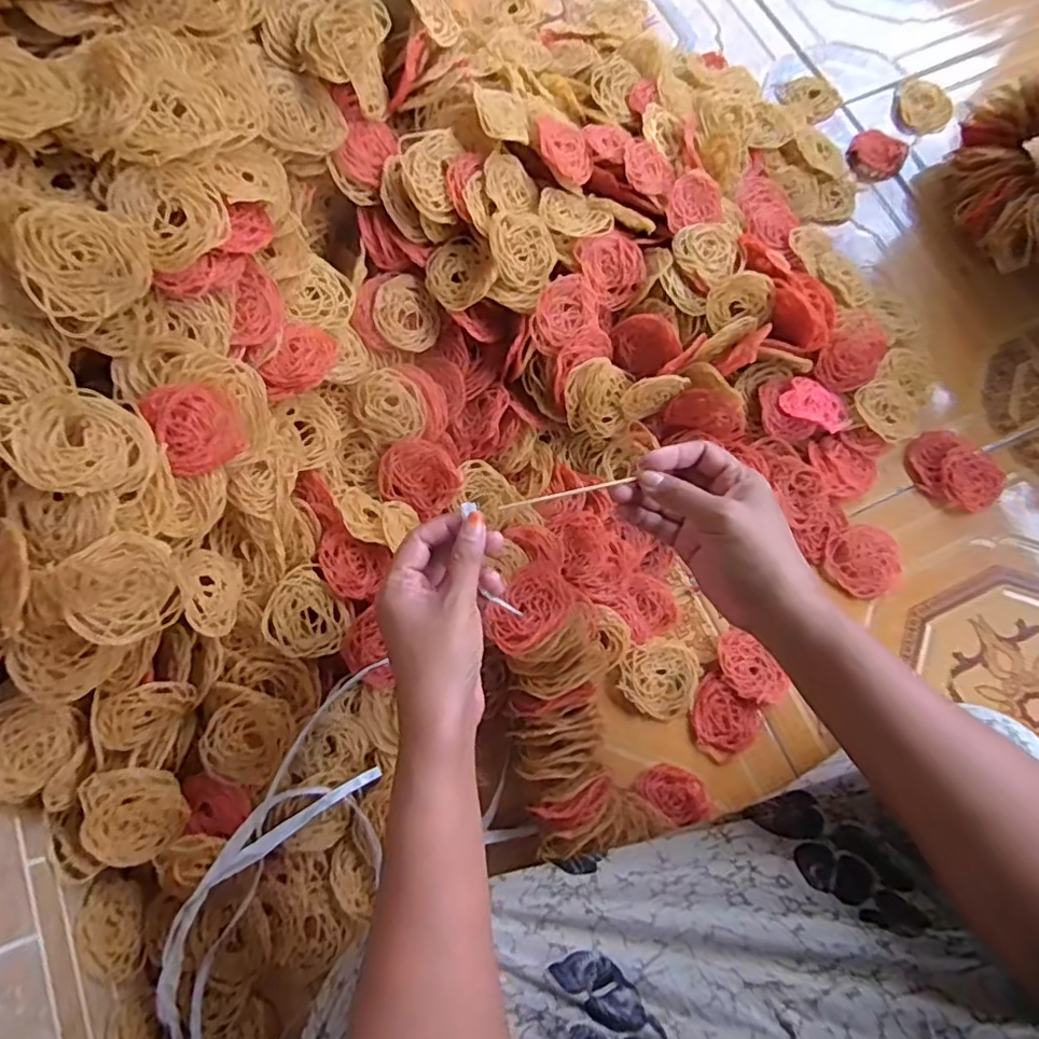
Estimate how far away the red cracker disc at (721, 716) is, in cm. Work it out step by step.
Edge pixels: (696, 691), (754, 741)
True span ~ 6.1 cm
Apparent span = sqrt((754 - 696)**2 + (741 - 691)**2) = 77 px
Focal length ~ 640 px
Depth = focal length * true span / apparent span = 640 * 6.1 / 77 = 50.7 cm
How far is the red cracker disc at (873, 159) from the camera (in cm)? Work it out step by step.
Edge pixels: (846, 155), (908, 155)
True span ~ 6.5 cm
Apparent span = 908 - 846 = 62 px
Depth = focal length * true span / apparent span = 640 * 6.5 / 62 = 67.1 cm
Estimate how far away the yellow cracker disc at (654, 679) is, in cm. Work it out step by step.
Edge pixels: (615, 671), (703, 671)
True span ~ 7.0 cm
Apparent span = 703 - 615 = 88 px
Depth = focal length * true span / apparent span = 640 * 7.0 / 88 = 50.9 cm
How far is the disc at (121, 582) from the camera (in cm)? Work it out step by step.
Edge pixels: (50, 582), (178, 582)
True span ~ 7.1 cm
Apparent span = 178 - 50 = 128 px
Depth = focal length * true span / apparent span = 640 * 7.1 / 128 = 35.5 cm
